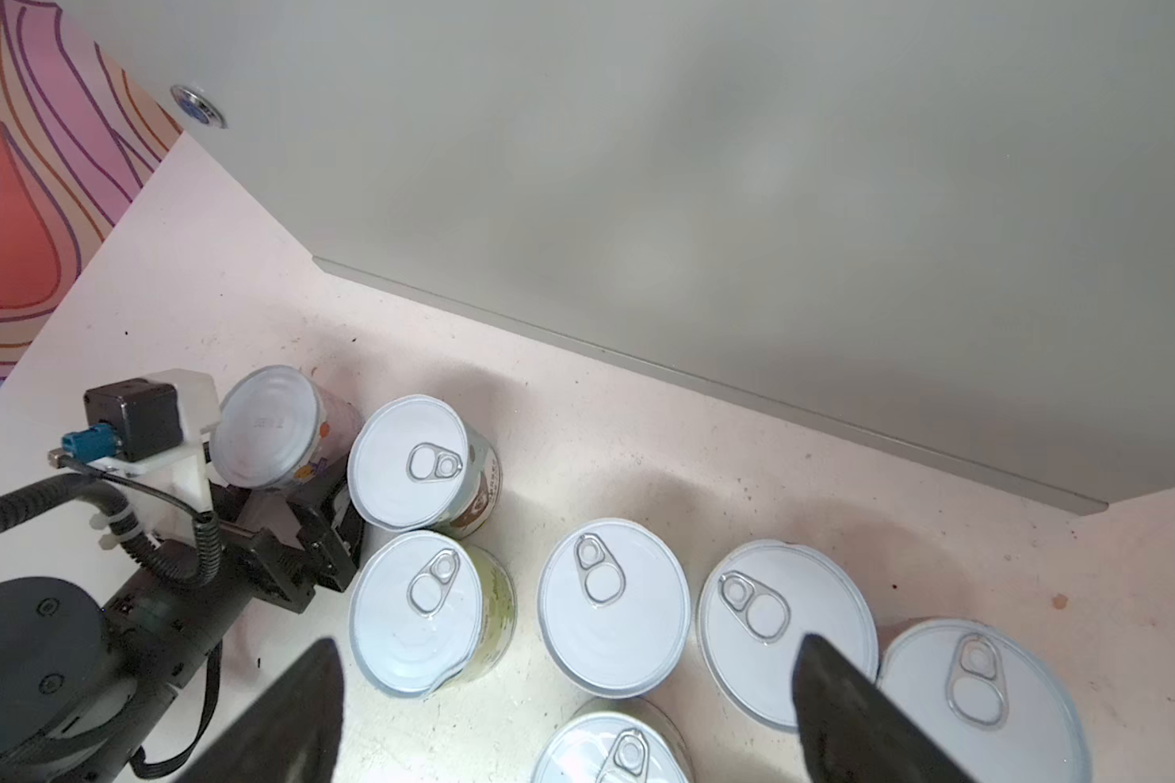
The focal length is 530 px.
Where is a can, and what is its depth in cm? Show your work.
Location: (777, 593)
Edge pixels: (712, 675), (852, 582)
Size in the image = sqrt((852 - 712)^2 + (675 - 582)^2) = 168 px
True size: about 7.4 cm
Distance from the camera = focal length * true size / size in the image = 530 * 7.4 / 168 = 23.3 cm
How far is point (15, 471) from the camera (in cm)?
44.6
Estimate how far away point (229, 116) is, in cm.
28.5
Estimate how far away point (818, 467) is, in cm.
32.0
